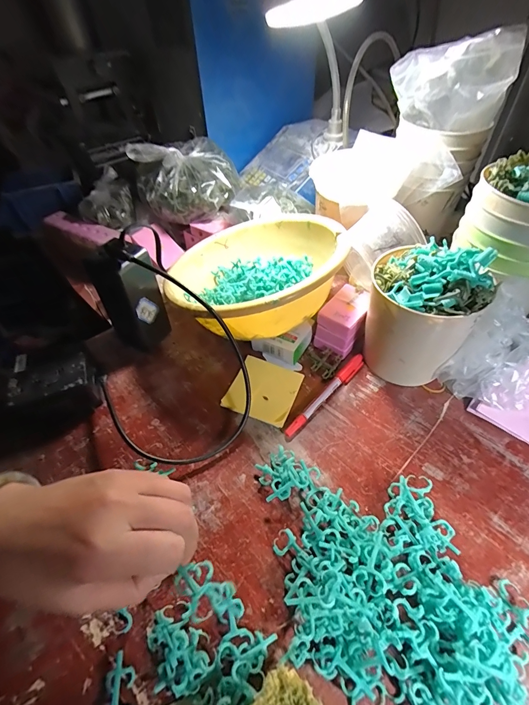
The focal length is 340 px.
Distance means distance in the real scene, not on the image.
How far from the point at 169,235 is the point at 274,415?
0.40 m

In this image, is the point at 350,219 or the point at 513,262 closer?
the point at 513,262

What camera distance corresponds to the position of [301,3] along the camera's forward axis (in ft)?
0.94

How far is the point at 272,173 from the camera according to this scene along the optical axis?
0.61 metres

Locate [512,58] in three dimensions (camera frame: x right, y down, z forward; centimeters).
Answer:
(25.6, -30.4, 34.9)

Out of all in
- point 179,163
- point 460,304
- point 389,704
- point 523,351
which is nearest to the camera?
point 389,704

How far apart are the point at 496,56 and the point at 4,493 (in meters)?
0.59

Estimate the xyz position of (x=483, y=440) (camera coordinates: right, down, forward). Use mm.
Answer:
(226, 91, 349)

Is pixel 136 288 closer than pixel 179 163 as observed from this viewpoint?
Yes

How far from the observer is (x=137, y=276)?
36.6cm

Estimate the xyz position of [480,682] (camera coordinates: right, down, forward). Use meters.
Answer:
(0.136, 0.208, 0.212)

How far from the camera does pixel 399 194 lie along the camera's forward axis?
1.476 ft

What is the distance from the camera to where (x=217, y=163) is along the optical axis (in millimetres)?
544

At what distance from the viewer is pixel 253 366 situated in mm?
416

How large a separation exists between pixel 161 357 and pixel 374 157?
40.4cm

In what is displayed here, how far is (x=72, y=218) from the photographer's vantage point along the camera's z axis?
0.60 metres

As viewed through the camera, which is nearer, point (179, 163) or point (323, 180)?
point (323, 180)

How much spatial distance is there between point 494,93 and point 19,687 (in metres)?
0.68

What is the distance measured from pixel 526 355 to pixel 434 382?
0.09 metres

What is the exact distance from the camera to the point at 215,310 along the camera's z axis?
341mm

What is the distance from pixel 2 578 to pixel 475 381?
431mm

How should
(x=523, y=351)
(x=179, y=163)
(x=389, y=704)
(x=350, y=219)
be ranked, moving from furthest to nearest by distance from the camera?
(x=179, y=163) → (x=350, y=219) → (x=523, y=351) → (x=389, y=704)

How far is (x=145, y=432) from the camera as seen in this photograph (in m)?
0.36
